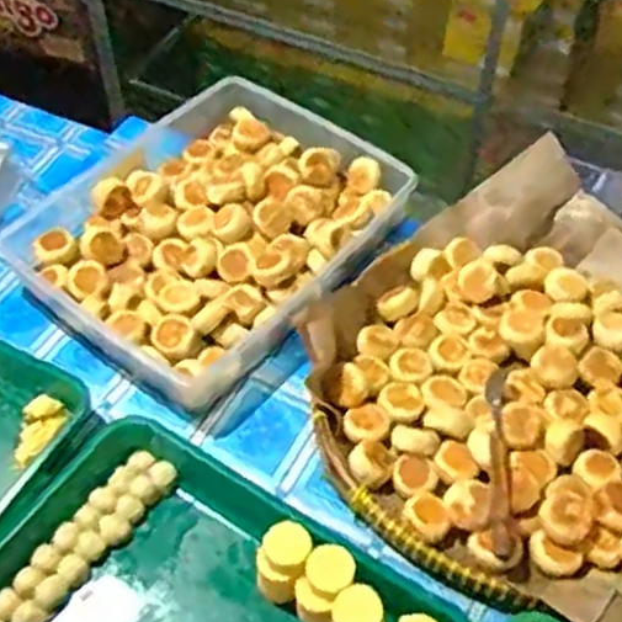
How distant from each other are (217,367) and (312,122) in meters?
0.353

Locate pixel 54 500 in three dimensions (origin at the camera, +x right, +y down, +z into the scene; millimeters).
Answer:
(-206, 153, 683)

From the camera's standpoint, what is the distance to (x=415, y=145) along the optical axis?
172.4cm

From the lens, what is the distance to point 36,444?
2.427 ft

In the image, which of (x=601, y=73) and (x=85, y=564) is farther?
(x=601, y=73)

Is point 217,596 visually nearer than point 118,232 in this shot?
Yes

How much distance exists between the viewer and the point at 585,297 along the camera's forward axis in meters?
0.811

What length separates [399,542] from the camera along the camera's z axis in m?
0.671

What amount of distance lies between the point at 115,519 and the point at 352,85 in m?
1.199

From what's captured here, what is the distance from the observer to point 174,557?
682 millimetres

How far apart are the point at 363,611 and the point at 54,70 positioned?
4.220 feet

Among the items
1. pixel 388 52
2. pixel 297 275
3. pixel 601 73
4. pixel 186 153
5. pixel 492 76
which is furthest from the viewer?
pixel 388 52

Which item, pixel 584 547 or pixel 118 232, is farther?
pixel 118 232

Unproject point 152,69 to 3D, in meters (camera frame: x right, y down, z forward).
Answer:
(-0.304, -0.463, 1.611)

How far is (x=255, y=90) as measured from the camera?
97.8 cm

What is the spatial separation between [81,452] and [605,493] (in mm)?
428

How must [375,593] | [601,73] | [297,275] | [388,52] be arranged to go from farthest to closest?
[388,52]
[601,73]
[297,275]
[375,593]

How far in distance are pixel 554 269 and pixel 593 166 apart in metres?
0.871

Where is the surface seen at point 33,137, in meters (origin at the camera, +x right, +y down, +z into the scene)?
(-0.352, -0.221, 1.073)

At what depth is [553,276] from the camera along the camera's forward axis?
2.702ft

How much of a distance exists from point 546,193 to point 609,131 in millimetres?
678

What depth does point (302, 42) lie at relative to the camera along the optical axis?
162.9 centimetres

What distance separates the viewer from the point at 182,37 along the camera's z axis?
1.589 m
